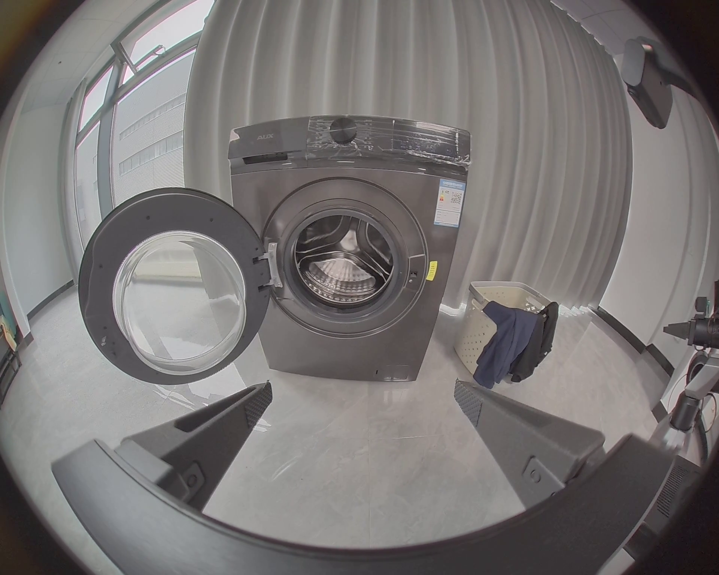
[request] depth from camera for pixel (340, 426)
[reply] Somewhere near 55.6cm.
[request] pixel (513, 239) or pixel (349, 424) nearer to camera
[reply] Pixel (349, 424), I think.
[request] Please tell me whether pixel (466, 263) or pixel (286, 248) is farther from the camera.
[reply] Farther: pixel (466, 263)
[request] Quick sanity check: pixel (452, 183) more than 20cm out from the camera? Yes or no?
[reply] Yes.
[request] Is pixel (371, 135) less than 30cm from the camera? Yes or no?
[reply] No.
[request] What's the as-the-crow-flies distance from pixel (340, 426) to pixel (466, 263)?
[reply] They're about 104.2cm apart.
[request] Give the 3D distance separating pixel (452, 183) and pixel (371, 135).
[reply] Roughly 21.4cm in a straight line.
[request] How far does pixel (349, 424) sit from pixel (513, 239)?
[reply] Roughly 134.9cm in a straight line.
